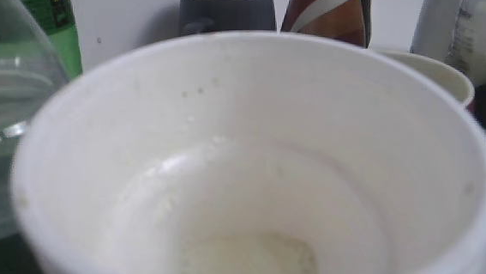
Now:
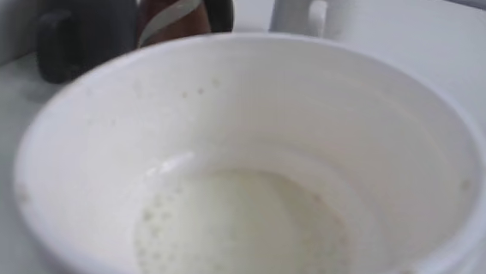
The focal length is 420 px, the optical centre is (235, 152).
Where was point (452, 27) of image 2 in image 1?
out of view
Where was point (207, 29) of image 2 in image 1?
[361, 22]
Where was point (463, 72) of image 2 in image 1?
out of view
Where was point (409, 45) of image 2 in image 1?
out of view
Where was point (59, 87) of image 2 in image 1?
hidden
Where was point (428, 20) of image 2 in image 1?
out of view
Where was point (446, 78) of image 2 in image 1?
out of view
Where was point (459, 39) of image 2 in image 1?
out of view
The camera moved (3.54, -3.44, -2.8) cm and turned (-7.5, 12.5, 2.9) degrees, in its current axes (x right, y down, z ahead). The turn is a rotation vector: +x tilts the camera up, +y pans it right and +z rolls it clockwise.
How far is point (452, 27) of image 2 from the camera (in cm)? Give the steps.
In image 1: out of view, so can't triangulate
Estimated depth ≈ 54.7 cm
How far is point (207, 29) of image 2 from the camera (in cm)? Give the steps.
In image 1: (361, 22)
Lens distortion: small
Corrected for the turn = (361, 22) rotated by (7.5, -12.5, -2.9) degrees = (261, -39)
Parallax in y = -39 - 29 = -68 px
Pixels from centre = -39 - 152 = -191 px
Depth = (focal length · move down - pixels from centre · move ahead) / parallax = (420 · (-3.44) - (-191) · (-2.8)) / (-68) = (-1444.8 - 534.8) / (-68) = -1979.6 / (-68) = 29.1 cm
